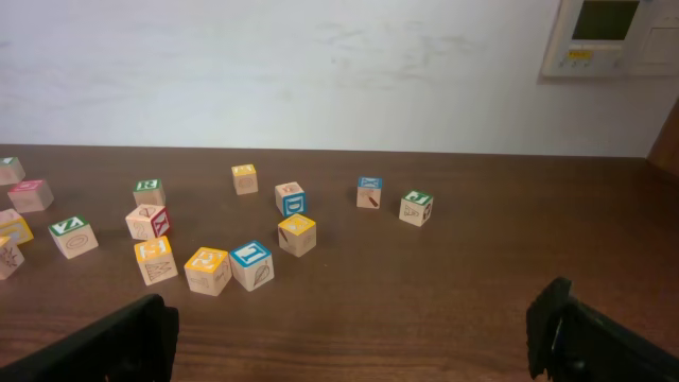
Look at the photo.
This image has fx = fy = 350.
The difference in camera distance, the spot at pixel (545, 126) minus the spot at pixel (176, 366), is 14.1 in.
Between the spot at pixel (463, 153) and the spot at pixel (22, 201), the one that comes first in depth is the spot at pixel (22, 201).
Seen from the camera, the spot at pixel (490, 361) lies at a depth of 10.7 in.
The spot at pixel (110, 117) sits 24.2 in from the camera.
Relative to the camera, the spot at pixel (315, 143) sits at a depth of 25.3 in.
